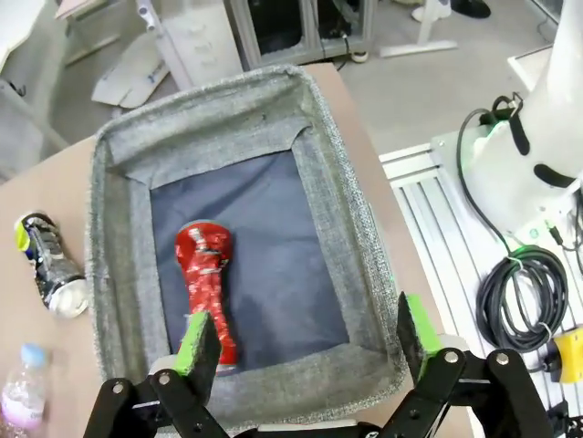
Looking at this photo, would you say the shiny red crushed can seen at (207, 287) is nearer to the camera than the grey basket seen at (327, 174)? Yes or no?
Yes.

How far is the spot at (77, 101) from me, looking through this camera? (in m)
About 1.613 m.

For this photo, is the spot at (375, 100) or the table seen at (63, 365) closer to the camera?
The table seen at (63, 365).

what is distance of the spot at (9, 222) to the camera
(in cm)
About 36.3 cm.

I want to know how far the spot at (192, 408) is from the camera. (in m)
About 0.078 m.

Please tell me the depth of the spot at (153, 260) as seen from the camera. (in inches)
About 12.1 in.

